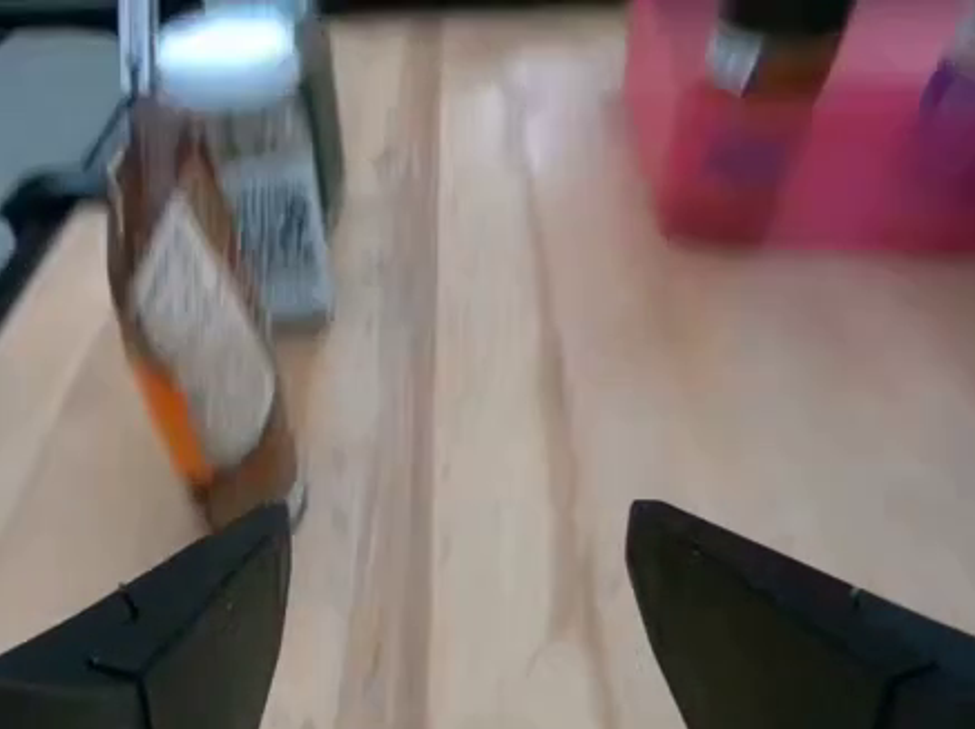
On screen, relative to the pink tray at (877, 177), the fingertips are lower.
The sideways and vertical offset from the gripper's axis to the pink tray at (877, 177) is 17.2 cm to the right and 4.2 cm up.
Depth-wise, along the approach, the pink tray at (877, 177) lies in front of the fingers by 18.4 cm.
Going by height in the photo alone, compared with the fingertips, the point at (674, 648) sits lower.
